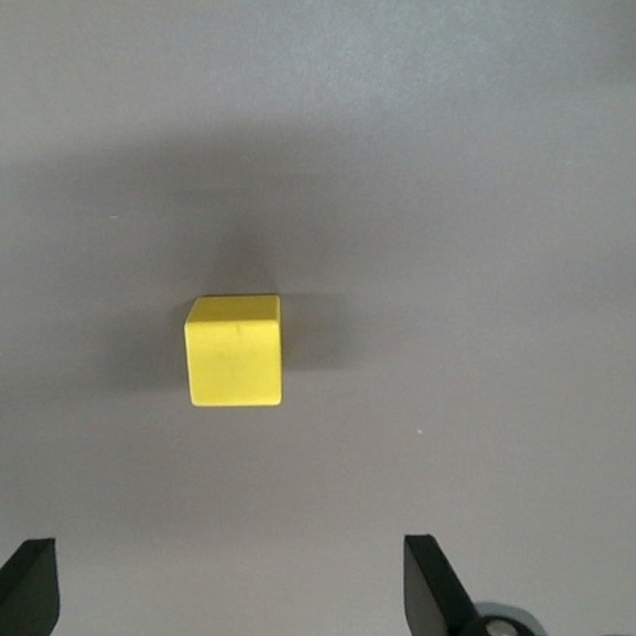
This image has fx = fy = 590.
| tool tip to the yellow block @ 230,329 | 15.7 cm. |
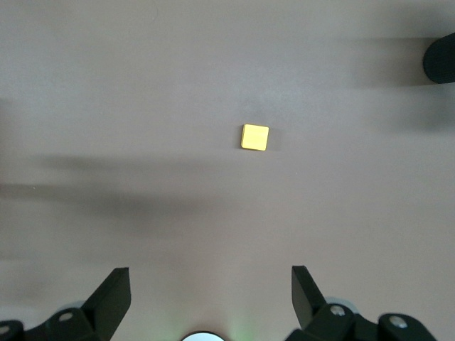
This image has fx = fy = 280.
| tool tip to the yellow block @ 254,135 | 43.9 cm. |
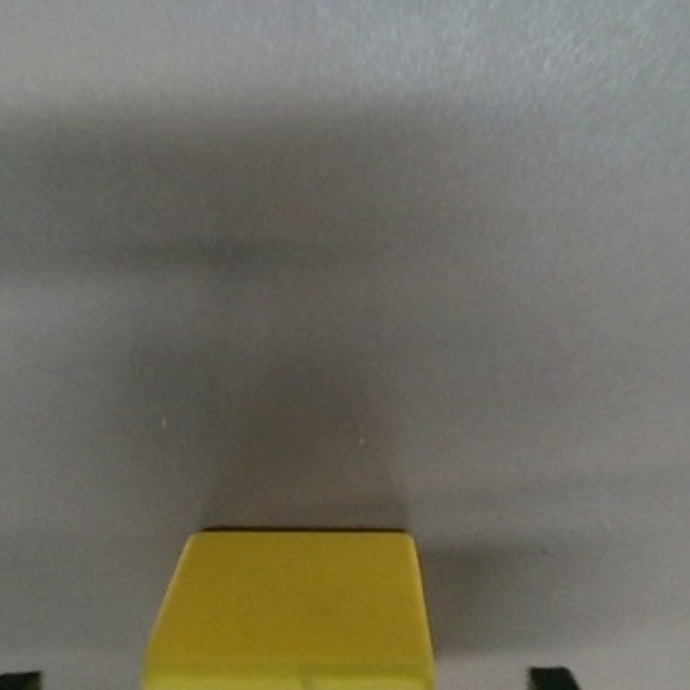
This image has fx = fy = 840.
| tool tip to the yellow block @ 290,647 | 2.4 cm. |
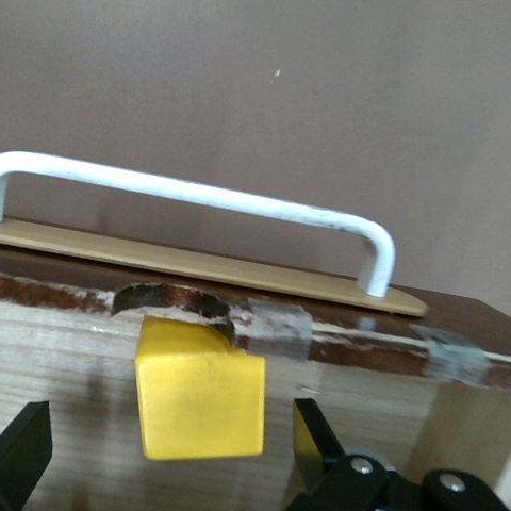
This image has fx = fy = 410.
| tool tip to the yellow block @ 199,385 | 2.3 cm. |
